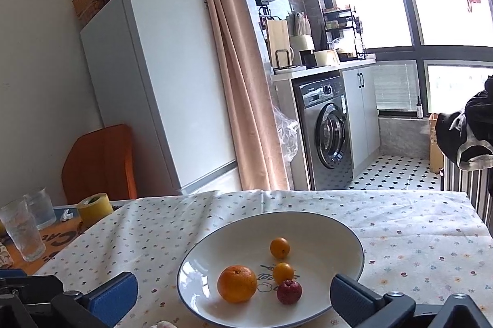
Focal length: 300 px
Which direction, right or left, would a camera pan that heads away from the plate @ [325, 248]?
Left.
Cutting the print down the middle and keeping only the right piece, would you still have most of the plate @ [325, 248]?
Yes.
